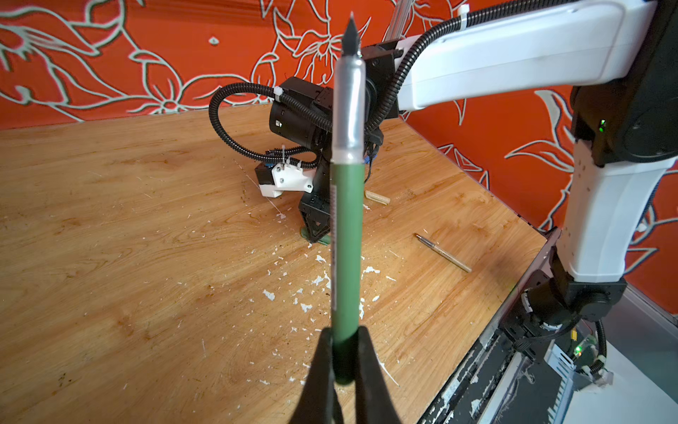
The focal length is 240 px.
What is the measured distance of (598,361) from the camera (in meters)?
0.41

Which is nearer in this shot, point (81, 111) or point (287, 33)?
point (81, 111)

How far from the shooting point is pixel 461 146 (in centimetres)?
77.9

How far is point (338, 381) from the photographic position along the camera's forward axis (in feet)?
0.28

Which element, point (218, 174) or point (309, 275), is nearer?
point (309, 275)

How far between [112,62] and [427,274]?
72.0 centimetres

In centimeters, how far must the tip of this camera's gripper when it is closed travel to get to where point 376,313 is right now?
30.1

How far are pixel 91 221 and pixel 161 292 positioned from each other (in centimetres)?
16.2

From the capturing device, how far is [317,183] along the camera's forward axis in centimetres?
34.2

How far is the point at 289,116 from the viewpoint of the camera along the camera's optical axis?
0.29 metres

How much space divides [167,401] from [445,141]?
2.860ft

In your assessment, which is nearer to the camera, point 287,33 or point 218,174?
point 218,174

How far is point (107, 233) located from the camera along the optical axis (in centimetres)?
34.8

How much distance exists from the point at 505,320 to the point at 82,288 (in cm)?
62.7

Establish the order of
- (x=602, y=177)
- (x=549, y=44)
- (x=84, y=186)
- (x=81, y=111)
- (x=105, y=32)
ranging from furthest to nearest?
(x=81, y=111) → (x=105, y=32) → (x=84, y=186) → (x=602, y=177) → (x=549, y=44)

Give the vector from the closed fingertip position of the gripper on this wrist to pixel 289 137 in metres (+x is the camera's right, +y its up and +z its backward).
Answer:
(-0.071, 0.130, -0.213)

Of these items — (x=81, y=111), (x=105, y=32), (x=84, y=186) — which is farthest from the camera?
(x=81, y=111)

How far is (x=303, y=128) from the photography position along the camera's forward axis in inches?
11.49

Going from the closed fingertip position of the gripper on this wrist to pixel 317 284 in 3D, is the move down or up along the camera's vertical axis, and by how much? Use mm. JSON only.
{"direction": "down", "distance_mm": 68}

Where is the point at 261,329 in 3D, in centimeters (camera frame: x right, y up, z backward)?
(-11.2, -15.7, -31.9)

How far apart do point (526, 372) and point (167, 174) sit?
681 millimetres

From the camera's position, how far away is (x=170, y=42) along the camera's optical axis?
50.1cm

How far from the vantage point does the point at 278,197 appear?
1.540ft

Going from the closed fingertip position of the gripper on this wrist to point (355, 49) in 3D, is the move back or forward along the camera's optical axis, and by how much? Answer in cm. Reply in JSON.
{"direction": "back", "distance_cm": 1.8}

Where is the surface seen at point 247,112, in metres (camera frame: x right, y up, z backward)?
(-0.259, 0.227, -0.632)

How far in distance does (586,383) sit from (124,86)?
39.04 inches

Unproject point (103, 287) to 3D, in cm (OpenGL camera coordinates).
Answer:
(-30.9, -10.0, -30.5)
